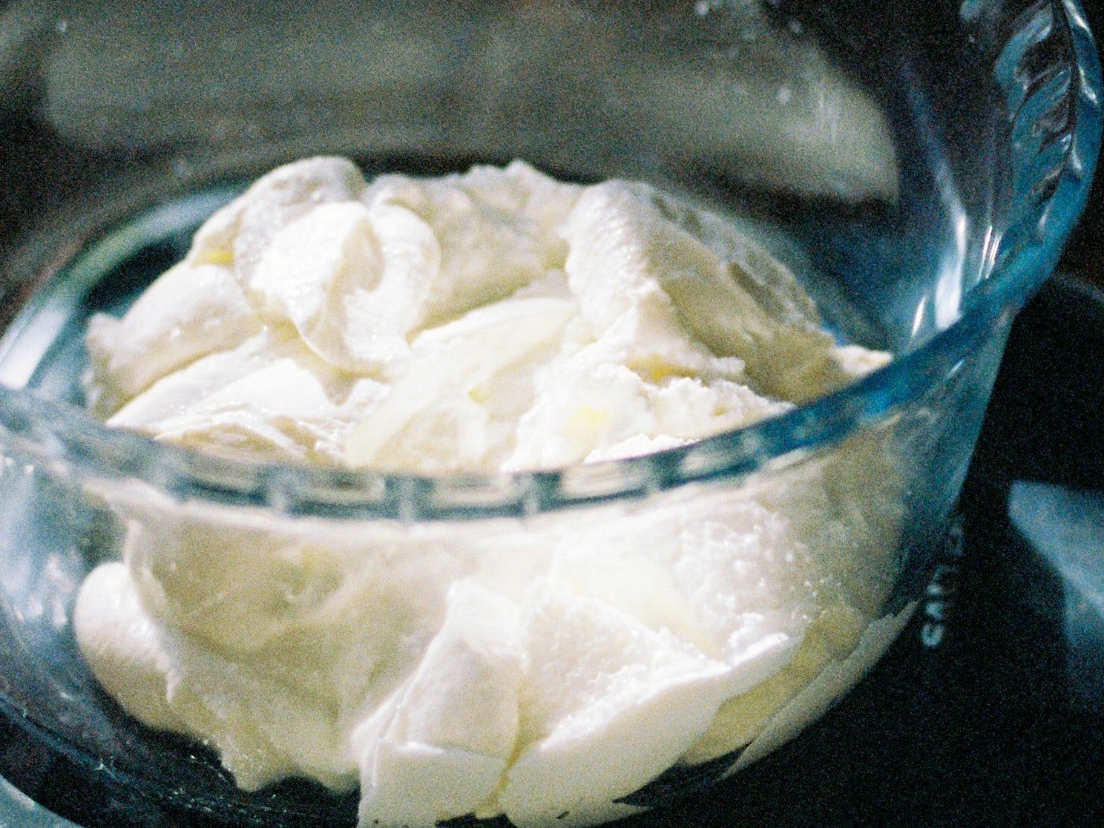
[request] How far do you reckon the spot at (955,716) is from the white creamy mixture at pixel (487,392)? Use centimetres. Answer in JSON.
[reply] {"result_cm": 11.2}
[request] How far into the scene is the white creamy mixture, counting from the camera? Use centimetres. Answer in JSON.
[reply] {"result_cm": 57.3}
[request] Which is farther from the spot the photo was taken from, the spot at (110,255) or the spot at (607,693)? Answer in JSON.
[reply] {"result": "spot at (110,255)"}
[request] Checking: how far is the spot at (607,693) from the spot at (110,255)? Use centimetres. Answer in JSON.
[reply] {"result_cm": 19.4}
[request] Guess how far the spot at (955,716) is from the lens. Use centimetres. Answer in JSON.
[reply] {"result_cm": 55.6}
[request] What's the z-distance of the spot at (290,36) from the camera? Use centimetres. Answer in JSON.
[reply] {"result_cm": 66.7}
